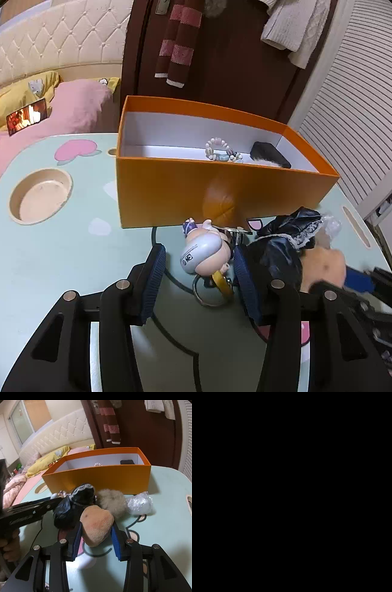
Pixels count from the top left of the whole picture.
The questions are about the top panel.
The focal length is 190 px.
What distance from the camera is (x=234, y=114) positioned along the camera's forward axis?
22.7 centimetres

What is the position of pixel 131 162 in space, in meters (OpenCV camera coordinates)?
(-0.036, -0.019, 0.099)

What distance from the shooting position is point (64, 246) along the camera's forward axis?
11.3cm

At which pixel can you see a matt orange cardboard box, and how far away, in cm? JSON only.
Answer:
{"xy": [169, 193], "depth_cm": 12.4}

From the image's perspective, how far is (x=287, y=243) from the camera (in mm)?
110

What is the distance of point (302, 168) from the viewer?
233 mm

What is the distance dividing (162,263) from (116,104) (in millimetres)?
792

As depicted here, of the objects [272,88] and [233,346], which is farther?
[272,88]

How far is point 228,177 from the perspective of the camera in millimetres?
126

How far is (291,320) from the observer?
0.167 ft

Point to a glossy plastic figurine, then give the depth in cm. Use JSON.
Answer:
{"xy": [205, 253], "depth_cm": 10.6}

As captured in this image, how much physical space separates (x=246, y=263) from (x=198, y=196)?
0.060m

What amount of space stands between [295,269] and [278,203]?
81mm

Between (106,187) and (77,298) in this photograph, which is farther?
(106,187)

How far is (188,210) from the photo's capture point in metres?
0.144

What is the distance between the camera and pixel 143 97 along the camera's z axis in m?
0.179

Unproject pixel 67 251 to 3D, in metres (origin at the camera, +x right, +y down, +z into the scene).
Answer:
(-0.097, 0.042, 0.111)

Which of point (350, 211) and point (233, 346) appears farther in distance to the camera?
point (350, 211)

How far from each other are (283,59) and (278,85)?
13.5cm
